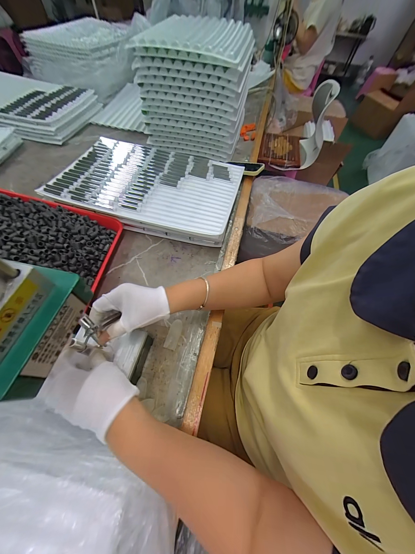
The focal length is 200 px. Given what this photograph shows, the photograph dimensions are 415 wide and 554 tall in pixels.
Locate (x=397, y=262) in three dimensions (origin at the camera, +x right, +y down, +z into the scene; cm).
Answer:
(14.9, -1.1, 15.5)

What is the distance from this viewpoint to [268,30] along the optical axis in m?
1.376

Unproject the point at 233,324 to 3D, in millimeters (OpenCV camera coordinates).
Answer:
(65, 119, 500)

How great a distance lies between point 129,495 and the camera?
9.50 inches

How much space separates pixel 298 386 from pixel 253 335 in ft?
0.846

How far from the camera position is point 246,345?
1.523 ft

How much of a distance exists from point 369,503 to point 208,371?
9.76 inches

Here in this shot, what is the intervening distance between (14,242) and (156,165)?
40.8cm

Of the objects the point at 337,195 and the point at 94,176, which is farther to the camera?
the point at 337,195

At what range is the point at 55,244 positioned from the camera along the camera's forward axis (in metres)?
0.424

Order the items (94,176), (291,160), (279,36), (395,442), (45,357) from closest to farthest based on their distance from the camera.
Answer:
(395,442)
(45,357)
(94,176)
(291,160)
(279,36)

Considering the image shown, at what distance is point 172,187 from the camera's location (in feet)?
1.833

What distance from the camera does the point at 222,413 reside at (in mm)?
418

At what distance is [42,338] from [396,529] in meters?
0.261

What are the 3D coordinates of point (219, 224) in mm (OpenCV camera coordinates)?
(29, -130, 492)

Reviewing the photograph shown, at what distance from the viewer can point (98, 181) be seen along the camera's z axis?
54.8 cm

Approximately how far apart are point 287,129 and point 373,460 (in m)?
2.110

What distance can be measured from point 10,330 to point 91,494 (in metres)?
0.249

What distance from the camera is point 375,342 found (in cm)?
15.9

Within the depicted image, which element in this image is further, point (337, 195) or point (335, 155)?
point (335, 155)

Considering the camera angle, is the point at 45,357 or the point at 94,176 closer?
the point at 45,357

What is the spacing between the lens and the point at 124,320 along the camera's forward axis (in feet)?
0.943

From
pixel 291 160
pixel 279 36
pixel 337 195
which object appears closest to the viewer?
pixel 337 195
